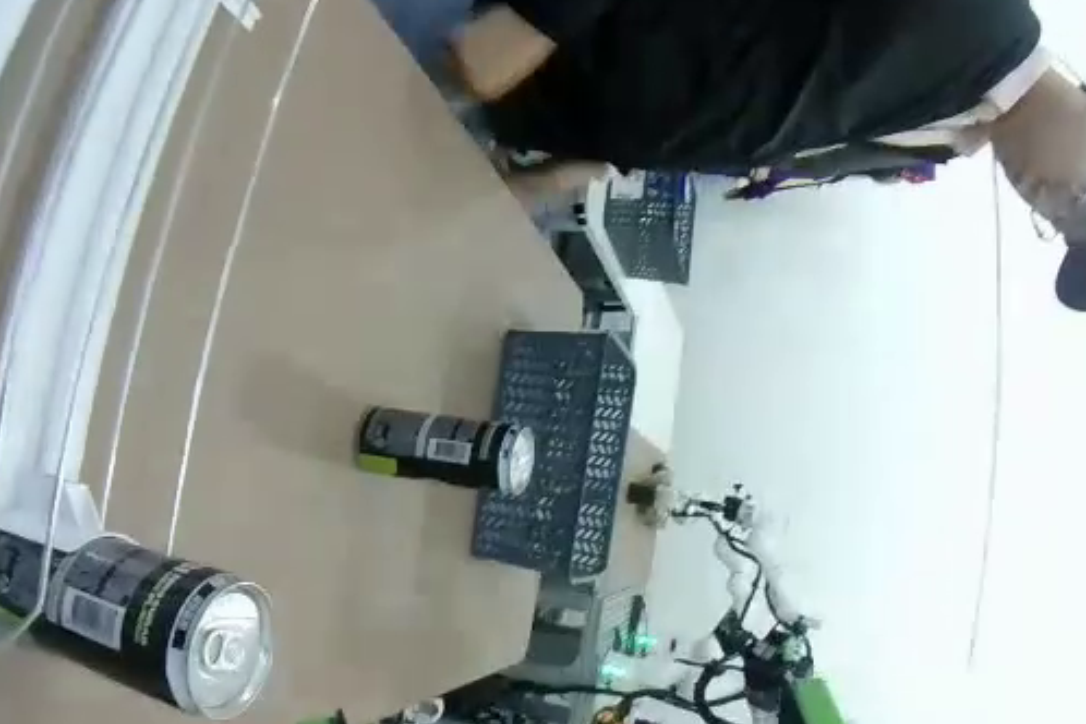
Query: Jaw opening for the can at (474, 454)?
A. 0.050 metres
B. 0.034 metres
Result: A
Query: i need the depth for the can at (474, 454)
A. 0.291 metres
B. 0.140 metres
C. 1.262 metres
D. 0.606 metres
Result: D
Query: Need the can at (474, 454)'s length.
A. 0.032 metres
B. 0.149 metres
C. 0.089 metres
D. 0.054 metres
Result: B
